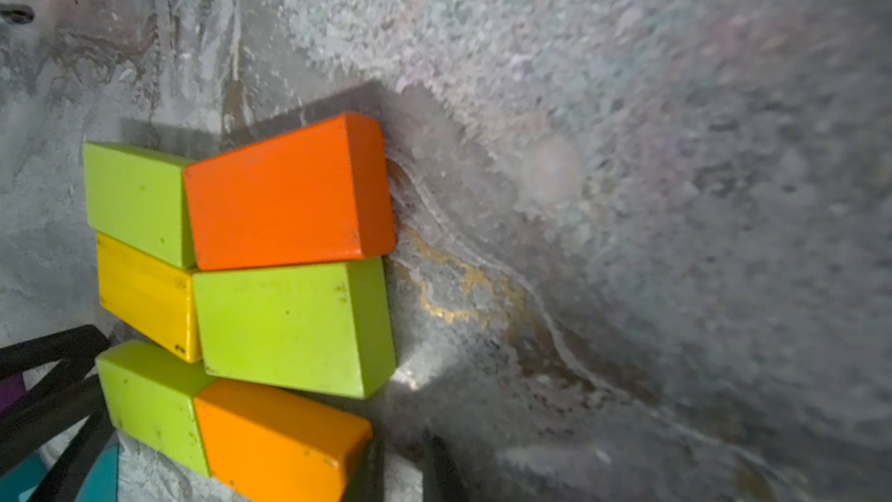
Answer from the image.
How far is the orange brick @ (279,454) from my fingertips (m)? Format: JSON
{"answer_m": 0.033}

